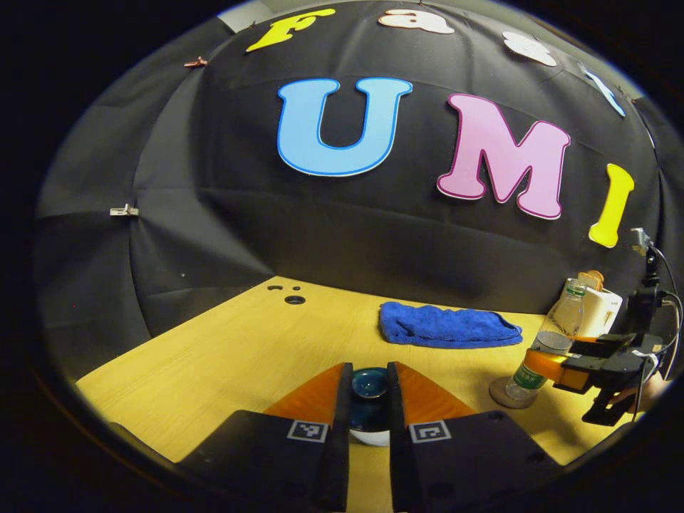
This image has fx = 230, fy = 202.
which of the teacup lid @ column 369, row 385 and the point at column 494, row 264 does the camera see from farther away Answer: the point at column 494, row 264
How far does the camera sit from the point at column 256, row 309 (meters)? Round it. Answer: 0.51 meters
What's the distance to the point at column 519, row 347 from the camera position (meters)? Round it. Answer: 0.37 meters
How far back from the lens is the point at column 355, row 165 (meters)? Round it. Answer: 0.48 meters
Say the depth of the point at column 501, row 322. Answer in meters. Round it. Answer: 0.45 meters
